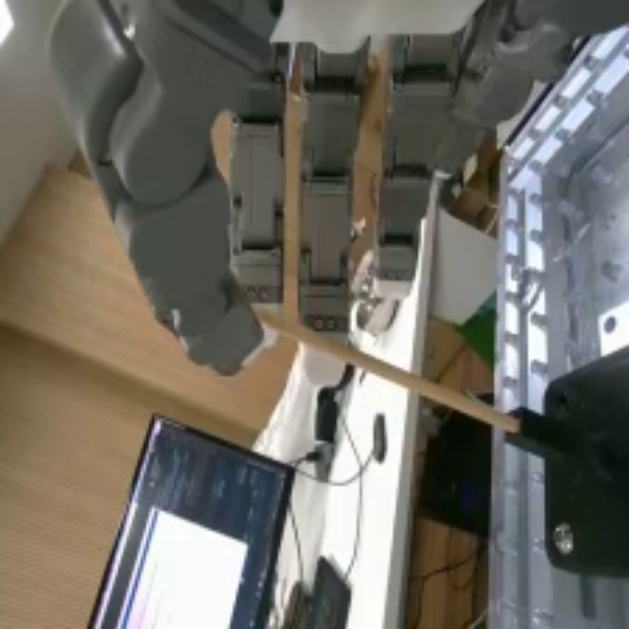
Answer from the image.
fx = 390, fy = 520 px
For this image, determine the depth of the spot at (32, 307). Round it.
Estimated at 2.4 m.
Tell me how far into the scene the spot at (23, 108) sits, measured from the camera. Round it.
Looks like 2.3 m.
Need depth of the spot at (116, 557) from the camera. Round it.
Somewhere near 0.8 m.
What's the camera's distance to the spot at (565, 105)? Round it.
Roughly 0.3 m.
From where this photo was taken, how far away is the spot at (40, 565)? Round it.
Roughly 2.2 m from the viewpoint.
